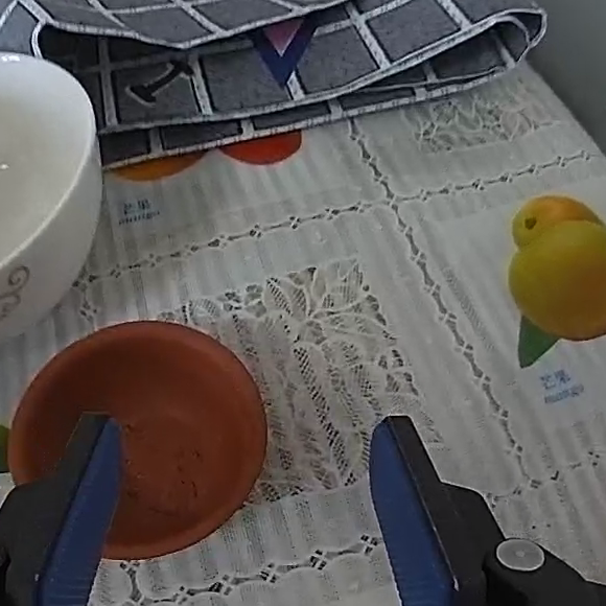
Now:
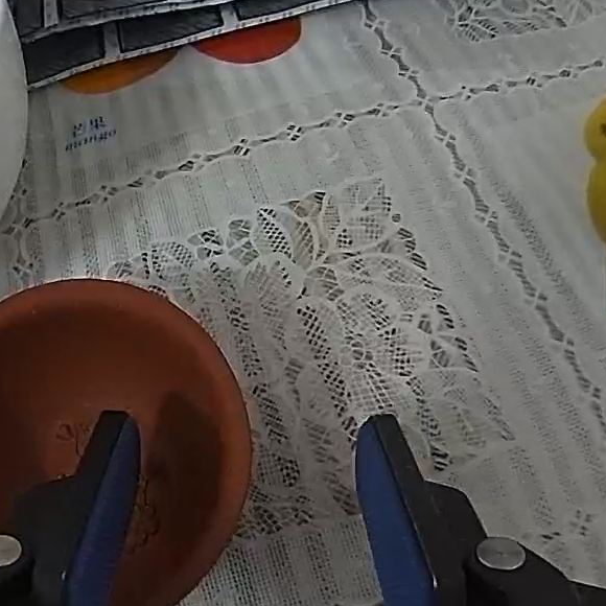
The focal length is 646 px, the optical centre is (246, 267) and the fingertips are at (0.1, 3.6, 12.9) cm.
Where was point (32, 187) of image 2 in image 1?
[96, 251]
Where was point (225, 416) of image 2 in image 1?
[246, 421]
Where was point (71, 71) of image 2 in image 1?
[124, 162]
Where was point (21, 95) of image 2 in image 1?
[102, 183]
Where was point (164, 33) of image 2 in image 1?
[197, 137]
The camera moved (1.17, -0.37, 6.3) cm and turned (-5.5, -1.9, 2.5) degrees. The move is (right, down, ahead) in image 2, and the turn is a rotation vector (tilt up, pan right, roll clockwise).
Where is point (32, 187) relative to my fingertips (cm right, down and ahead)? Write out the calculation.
Same point in image 1: (96, 251)
Lens distortion: small
Without the rotation = (96, 251) rotated by (5.5, 1.9, -2.5) degrees = (116, 195)
Shift in x = 116 − 32 = 84 px
Pixels from centre = 116 − 246 = -130 px
Depth = (focal length × move right − pixels from centre × move ahead) ÷ shift = (646 × 1.17 − (-130) × 6.3) ÷ 84 = (755.82 − (-819)) ÷ 84 = 1574.82 ÷ 84 = 18.7 cm
Right of the camera ≈ -6.5 cm
Down from the camera ≈ -2.4 cm
From the fingertips = (right, down, depth) − fingertips = (-6.5, -2.4, 18.7) − (0.1, 3.6, 12.9) = (-6.6, -6.0, 5.8) cm
Between the fingers? no
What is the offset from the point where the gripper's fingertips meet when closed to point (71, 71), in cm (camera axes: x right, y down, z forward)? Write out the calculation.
Same point in image 1: (124, 162)
Lens distortion: too large to triangulate
Estimated depth ≈ 19.4 cm
Right of the camera ≈ -5.6 cm
Down from the camera ≈ -6.3 cm
From the fingertips = (right, down, depth) − fingertips = (-5.6, -6.3, 19.4) − (0.1, 3.6, 12.9) = (-5.7, -9.9, 6.5) cm
Between the fingers? no
